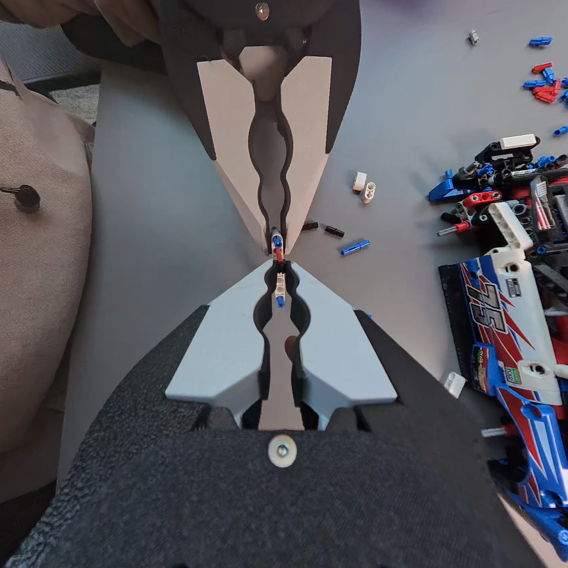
The spot at (x=186, y=249) from the spot at (x=537, y=508), distance?
A: 25.9 inches
B: 11.8 inches
C: 56.8 inches

B

How far does the spot at (x=306, y=310) lie from the point of view of this shot?
A: 3.8 inches
B: 1.1 inches
C: 2.5 inches
D: 1.7 inches

A

What distance is the spot at (x=67, y=450) from the camera at?
A: 3.9 inches
B: 2.1 inches
C: 7.3 inches

C

